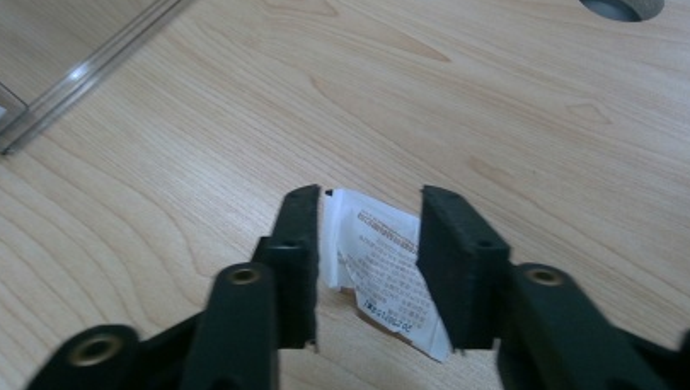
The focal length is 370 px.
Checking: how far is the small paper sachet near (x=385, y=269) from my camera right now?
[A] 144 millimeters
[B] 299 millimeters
[A] 144 millimeters
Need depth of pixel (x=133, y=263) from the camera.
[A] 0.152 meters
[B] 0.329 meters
[A] 0.152 meters
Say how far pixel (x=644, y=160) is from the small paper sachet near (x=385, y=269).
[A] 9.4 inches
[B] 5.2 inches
[B] 5.2 inches
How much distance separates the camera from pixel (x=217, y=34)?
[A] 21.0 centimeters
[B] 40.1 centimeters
[A] 21.0 centimeters
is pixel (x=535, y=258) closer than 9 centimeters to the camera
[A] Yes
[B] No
[B] No
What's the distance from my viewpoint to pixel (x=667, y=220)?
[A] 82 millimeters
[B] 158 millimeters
[B] 158 millimeters
